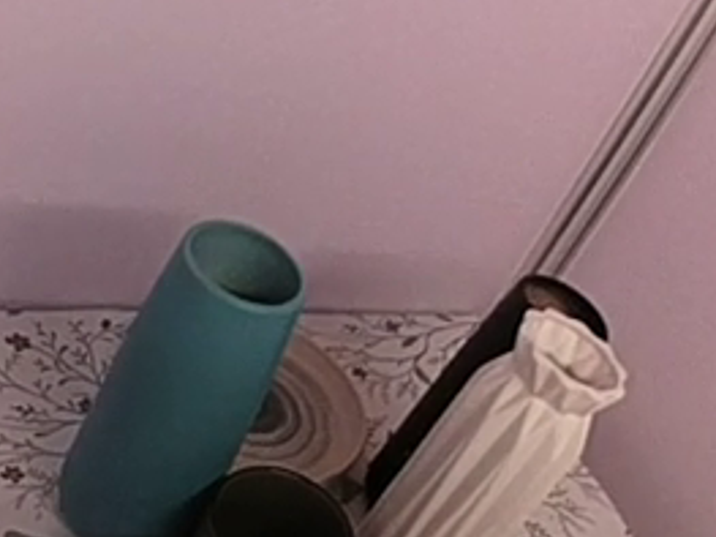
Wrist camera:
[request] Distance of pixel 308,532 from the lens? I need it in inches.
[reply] Somewhere near 21.5 in.
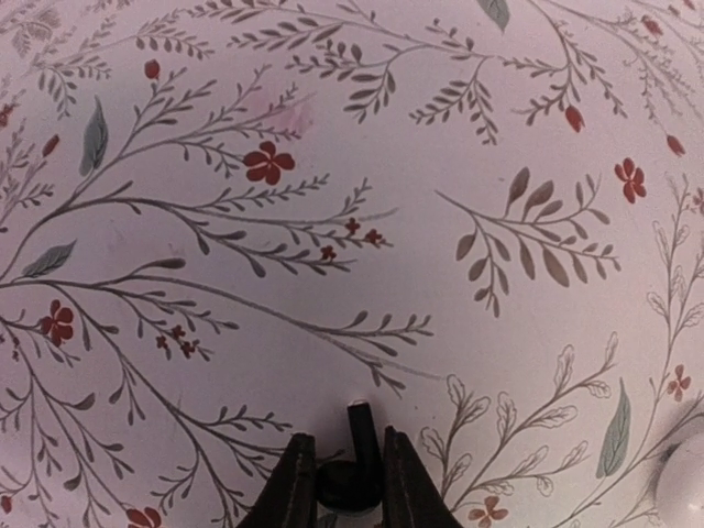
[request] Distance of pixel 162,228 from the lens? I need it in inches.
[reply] Somewhere near 4.1 in.
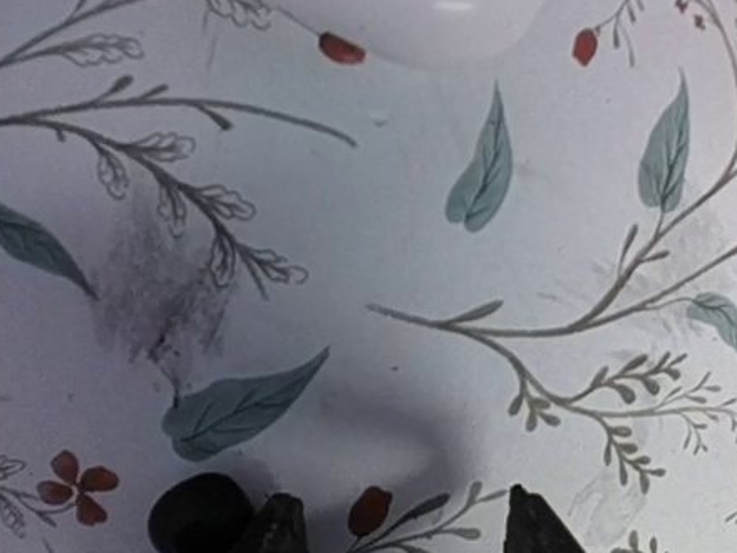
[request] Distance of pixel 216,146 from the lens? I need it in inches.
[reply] Somewhere near 3.5 in.
